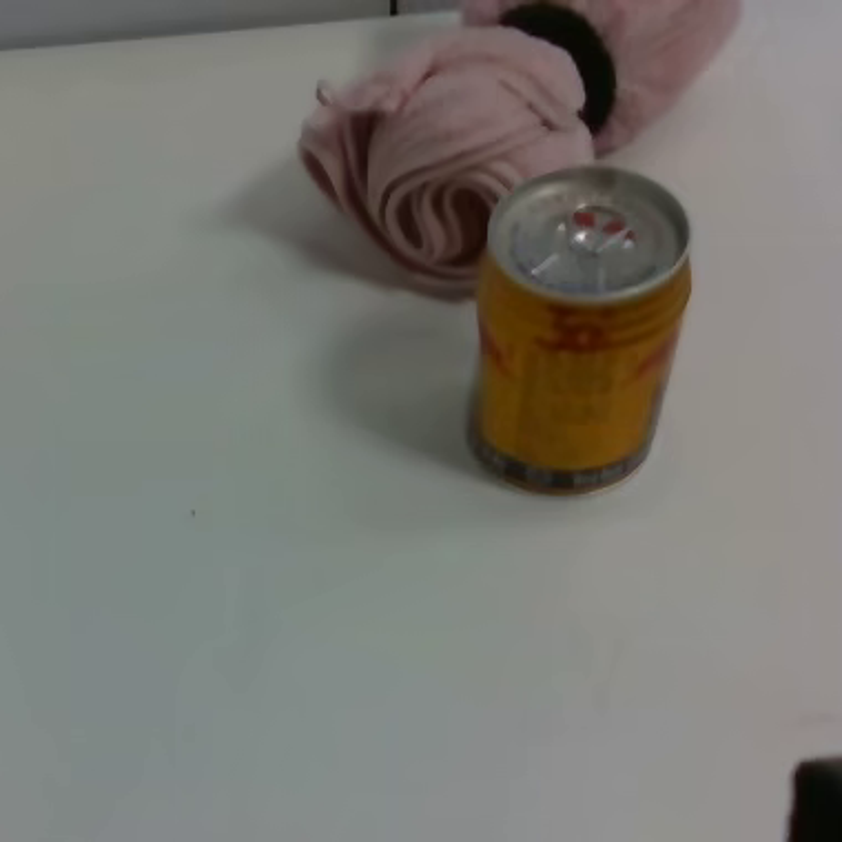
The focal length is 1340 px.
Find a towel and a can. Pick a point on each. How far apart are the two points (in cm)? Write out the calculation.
Towel: at (448, 140), depth ≈ 46.8 cm
Can: at (577, 331), depth ≈ 39.7 cm
Gap across the image ≈ 8.1 cm
Depth gap = 46.8 - 39.7 = 7.1 cm
Distance = √(gap across the image² + depth gap²) = √(8.1² + 7.1²) = 10.8 cm
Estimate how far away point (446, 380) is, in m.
0.50
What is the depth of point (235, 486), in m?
0.47
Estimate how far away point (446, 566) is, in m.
0.44
